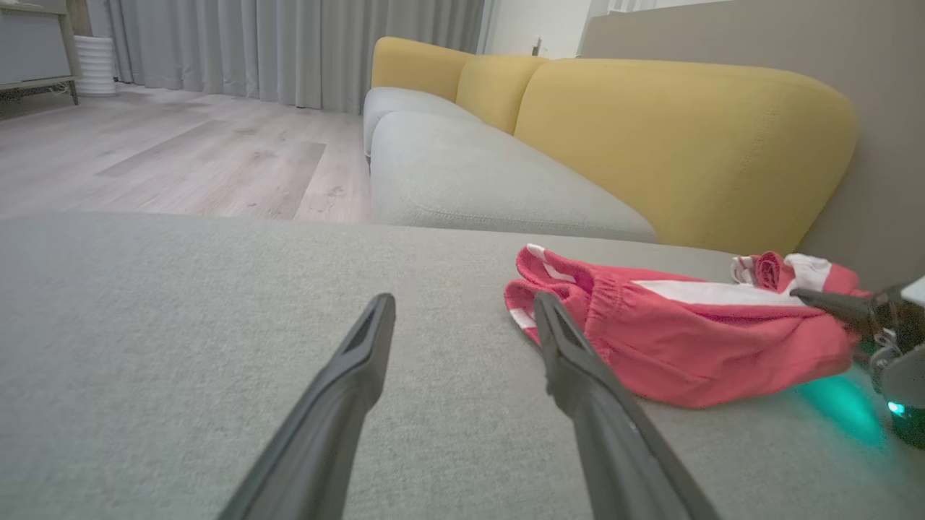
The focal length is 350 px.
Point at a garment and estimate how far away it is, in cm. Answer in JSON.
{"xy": [704, 344], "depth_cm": 21.2}
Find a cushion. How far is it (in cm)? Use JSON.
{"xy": [460, 178], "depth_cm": 67.6}
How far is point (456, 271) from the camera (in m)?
0.31
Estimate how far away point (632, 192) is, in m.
0.87
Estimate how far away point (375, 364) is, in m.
0.08
